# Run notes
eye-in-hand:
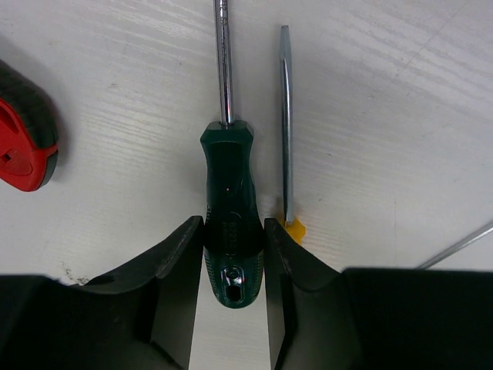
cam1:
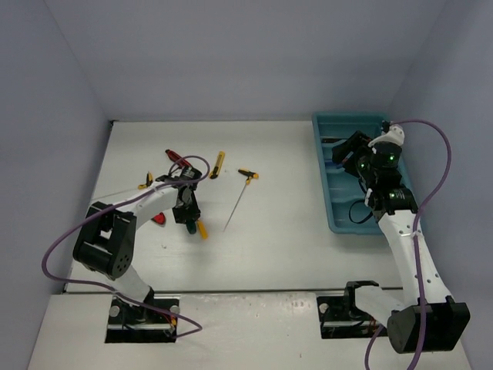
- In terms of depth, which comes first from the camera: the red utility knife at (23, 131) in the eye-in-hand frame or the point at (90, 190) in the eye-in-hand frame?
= red utility knife at (23, 131) in the eye-in-hand frame
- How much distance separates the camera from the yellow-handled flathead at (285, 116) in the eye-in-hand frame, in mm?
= 132
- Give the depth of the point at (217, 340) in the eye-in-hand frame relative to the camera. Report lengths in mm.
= 221
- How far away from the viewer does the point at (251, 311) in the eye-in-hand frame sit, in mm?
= 204
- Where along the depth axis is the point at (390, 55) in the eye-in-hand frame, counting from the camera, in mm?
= 121
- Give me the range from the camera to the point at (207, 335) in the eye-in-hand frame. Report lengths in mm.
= 218
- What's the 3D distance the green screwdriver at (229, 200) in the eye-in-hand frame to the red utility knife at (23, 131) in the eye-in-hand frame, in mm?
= 85
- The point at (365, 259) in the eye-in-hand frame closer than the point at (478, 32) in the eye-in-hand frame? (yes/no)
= No
